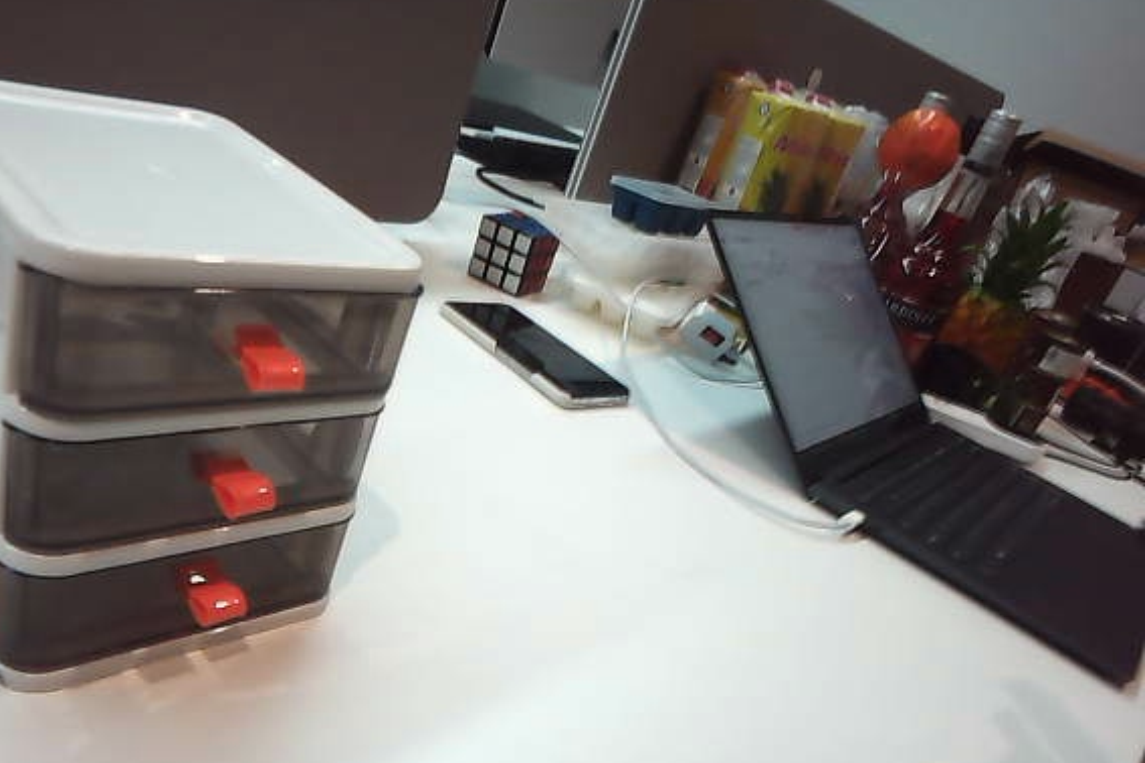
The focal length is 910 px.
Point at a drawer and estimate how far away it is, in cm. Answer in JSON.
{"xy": [101, 348], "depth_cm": 25.9}
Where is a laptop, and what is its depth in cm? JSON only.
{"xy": [1057, 566], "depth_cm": 65.3}
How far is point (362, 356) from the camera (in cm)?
32.4
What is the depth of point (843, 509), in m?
0.634
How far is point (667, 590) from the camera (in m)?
0.492
